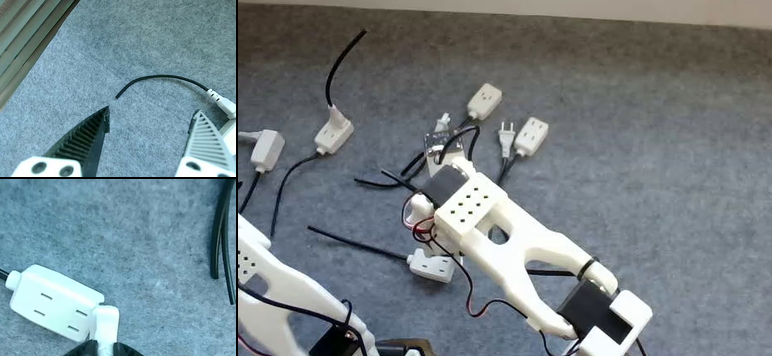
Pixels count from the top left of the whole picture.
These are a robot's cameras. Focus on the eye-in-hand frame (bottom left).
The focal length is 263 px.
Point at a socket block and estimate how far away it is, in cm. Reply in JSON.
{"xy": [51, 307], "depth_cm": 15.2}
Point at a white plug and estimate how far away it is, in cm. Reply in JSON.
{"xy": [105, 322], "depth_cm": 13.7}
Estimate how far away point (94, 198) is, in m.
0.14
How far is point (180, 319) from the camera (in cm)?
17.9
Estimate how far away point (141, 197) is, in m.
0.14
